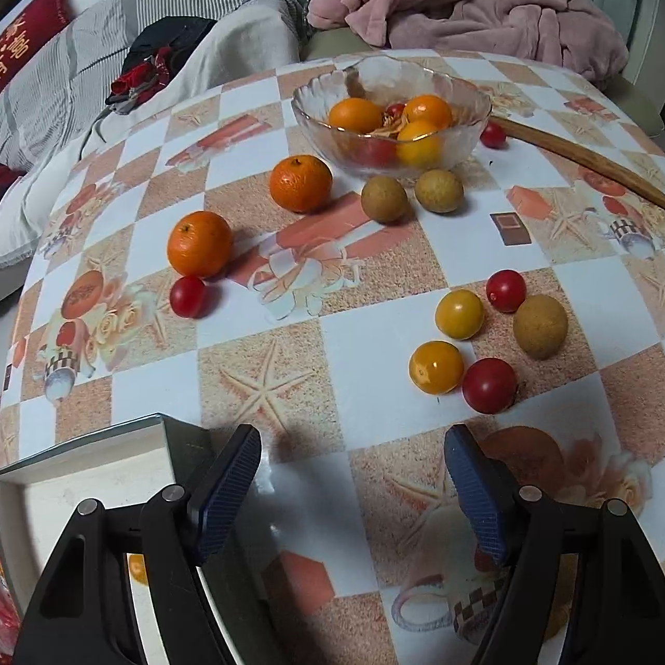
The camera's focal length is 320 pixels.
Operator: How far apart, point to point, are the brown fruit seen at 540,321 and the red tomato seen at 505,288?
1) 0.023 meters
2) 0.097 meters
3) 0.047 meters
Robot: 1)
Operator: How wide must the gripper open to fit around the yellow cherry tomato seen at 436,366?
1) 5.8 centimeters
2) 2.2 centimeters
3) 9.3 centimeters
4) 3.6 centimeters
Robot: 2)
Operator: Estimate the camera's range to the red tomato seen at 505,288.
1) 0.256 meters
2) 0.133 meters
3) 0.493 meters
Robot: 2)
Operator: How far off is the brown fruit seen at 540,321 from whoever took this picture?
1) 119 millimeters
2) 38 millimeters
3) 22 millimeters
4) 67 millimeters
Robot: 1)
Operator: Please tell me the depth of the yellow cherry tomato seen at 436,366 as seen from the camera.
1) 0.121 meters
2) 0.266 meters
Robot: 1)
